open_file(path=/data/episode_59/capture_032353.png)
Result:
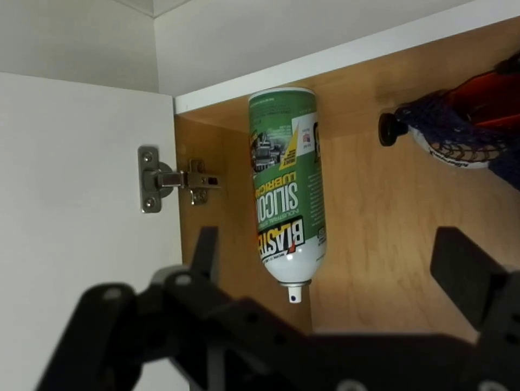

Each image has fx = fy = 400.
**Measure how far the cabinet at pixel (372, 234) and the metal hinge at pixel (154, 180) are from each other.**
about 0.345 m

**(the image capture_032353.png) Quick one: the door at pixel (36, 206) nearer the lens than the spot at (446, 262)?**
nope

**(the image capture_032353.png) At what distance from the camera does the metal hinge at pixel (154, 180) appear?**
about 0.398 m

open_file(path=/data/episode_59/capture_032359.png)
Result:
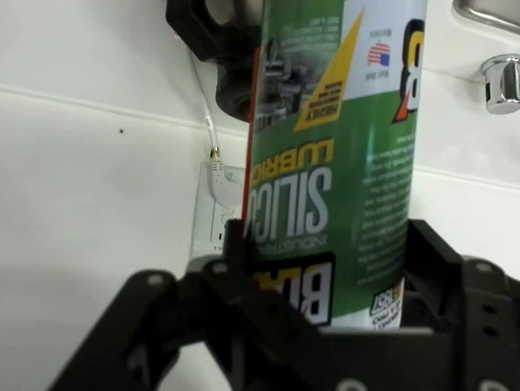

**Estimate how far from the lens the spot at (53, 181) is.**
about 0.409 m

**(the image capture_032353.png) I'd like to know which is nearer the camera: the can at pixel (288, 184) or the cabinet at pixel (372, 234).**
the can

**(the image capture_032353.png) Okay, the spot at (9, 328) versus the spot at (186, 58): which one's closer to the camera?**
the spot at (9, 328)

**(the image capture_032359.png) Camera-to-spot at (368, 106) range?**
about 0.129 m

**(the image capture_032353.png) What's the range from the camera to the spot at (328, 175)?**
about 0.640 m

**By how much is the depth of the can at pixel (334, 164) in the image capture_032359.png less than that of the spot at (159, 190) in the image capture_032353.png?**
0.270 m

